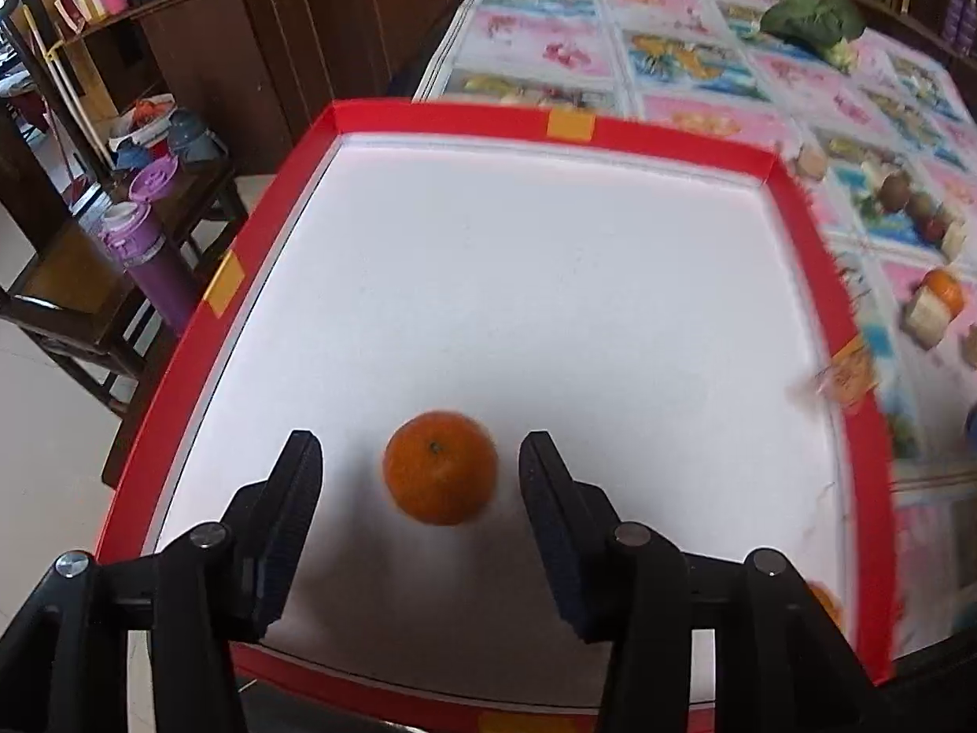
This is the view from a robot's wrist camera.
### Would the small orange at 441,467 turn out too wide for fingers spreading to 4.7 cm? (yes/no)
no

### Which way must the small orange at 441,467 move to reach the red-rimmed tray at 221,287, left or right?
left

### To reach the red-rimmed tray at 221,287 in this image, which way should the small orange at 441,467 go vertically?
up

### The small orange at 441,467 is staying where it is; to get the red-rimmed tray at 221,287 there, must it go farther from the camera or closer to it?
closer

